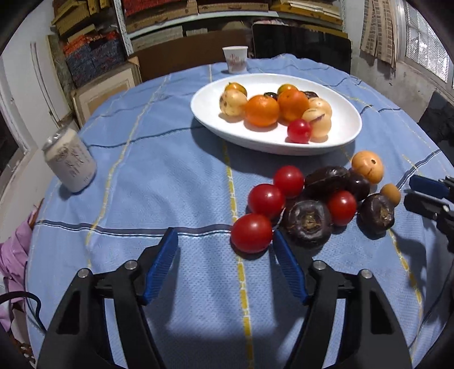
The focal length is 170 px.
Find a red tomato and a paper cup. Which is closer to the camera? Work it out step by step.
Red tomato: at (251, 233), depth ≈ 11.5 cm
Paper cup: at (235, 55), depth ≈ 38.1 cm
Comparison: 11.5 < 38.1
Closer: red tomato
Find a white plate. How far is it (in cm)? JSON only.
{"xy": [347, 123], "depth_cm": 19.5}
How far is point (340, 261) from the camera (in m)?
0.110
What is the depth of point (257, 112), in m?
0.196
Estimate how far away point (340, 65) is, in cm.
105.2
